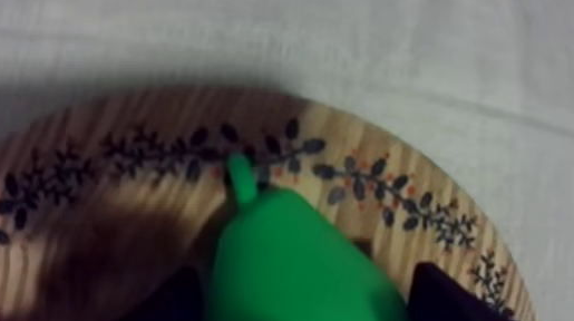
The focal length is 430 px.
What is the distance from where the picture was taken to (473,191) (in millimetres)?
198

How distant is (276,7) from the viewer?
18.3cm

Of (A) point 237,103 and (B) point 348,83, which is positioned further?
(B) point 348,83

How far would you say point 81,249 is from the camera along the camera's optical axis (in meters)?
0.138

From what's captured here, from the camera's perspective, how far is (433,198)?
0.175 metres

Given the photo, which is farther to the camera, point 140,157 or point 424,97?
point 424,97

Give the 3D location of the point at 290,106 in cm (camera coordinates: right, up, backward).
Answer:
(0.1, 2.0, -16.1)

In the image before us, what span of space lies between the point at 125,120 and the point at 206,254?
56 millimetres

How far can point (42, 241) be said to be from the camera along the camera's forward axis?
0.133 meters

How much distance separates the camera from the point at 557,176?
22.0cm

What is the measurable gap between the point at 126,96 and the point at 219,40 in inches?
1.91

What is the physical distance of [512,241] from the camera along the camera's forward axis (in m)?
0.202

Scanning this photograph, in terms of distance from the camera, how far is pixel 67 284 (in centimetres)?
13.5

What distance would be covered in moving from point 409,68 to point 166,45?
0.112 m

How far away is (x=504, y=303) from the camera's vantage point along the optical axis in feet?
0.584

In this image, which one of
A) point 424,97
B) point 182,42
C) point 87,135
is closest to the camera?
point 87,135

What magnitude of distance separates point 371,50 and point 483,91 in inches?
2.69

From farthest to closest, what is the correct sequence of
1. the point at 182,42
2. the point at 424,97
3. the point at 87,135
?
the point at 424,97 > the point at 182,42 > the point at 87,135

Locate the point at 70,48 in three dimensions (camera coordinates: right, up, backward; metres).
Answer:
(-0.087, 0.045, -0.154)

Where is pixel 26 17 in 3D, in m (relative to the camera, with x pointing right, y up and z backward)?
(-0.109, 0.060, -0.149)

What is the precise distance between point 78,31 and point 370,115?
130mm

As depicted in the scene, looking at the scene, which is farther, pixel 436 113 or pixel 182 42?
pixel 436 113

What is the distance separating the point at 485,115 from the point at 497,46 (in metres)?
0.046
